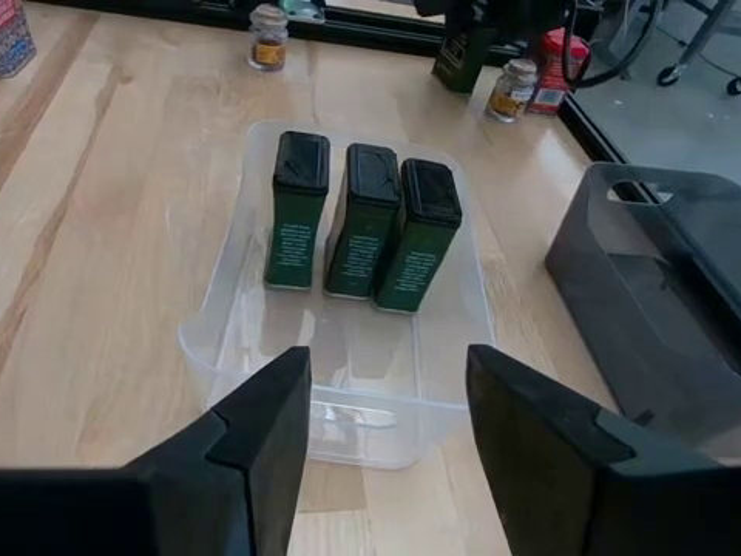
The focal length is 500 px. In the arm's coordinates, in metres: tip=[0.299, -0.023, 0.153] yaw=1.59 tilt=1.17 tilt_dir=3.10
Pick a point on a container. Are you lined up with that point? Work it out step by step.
Container: pixel (371, 200)
Where the gripper would land if lowered straight down: below the image
Gap right in the image ≈ 0.018 m
Gap up in the image ≈ 0.165 m
Image right, in the arm's axes = (cos(yaw), sin(yaw)) = (cos(1.59), sin(1.59)) = (-0.019, 1.000)
Image up, in the arm's axes = (-sin(yaw), cos(yaw)) = (-1.000, -0.019)
Move = gap right * image right + gap up * image up = 0.018 * (-0.019, 1.000) + 0.165 * (-1.000, -0.019) = (-0.165, 0.015) m
New position = tip + move = (0.299, -0.023) + (-0.165, 0.015) = (0.134, -0.008) m
Length of the move = sqrt((-0.165)^2 + 0.015^2) = 0.166 m
Lined up (within 0.02 m)? 0.166 >= 0.02, so no
